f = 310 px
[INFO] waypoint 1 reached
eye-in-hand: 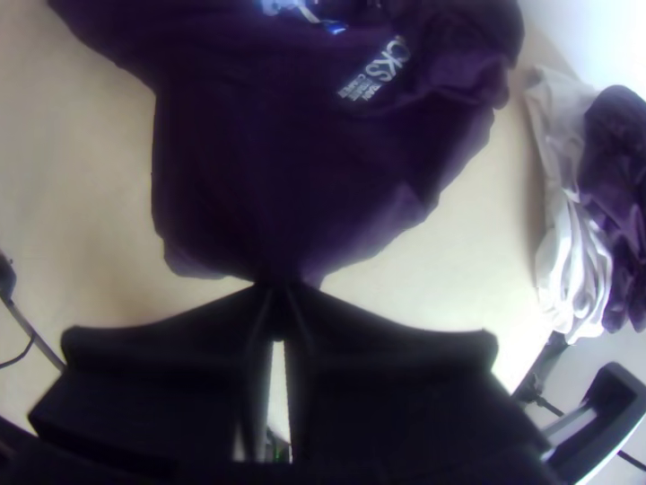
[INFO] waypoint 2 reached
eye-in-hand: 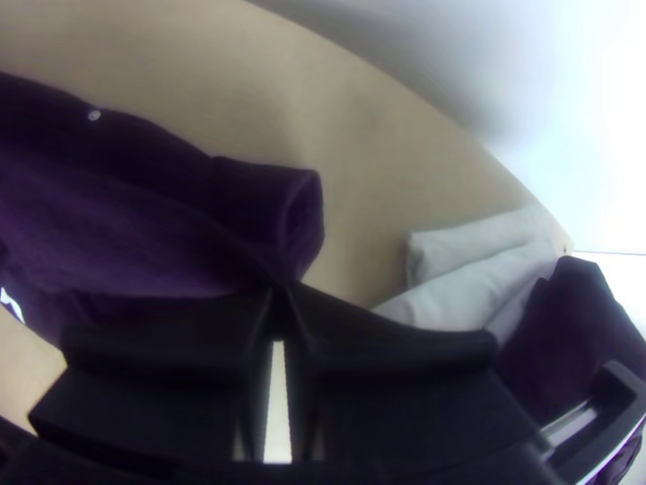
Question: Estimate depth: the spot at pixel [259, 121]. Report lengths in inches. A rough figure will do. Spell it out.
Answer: eight inches

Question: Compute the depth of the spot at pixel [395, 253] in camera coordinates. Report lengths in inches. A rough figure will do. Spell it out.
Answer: nine inches

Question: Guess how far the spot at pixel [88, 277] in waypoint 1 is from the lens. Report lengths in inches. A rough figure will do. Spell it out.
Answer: nine inches

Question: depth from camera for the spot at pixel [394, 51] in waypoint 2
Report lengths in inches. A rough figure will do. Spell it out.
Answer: thirteen inches

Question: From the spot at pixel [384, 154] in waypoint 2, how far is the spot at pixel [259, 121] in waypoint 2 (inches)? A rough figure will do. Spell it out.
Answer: four inches

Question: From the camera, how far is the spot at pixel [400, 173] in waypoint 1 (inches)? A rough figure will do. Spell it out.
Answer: eleven inches

